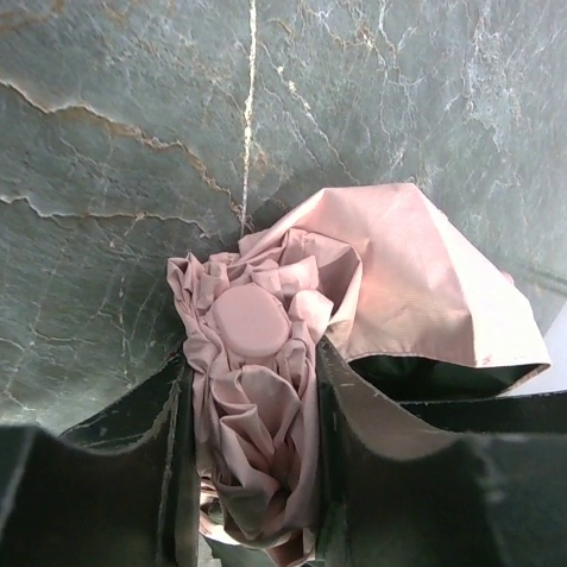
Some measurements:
<question>What side-to-side motion aligns the claw with the pink fabric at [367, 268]?</question>
<answer>Right 33 millimetres</answer>
<question>How much distance separates the camera from the pink fabric?</question>
<answer>140 millimetres</answer>
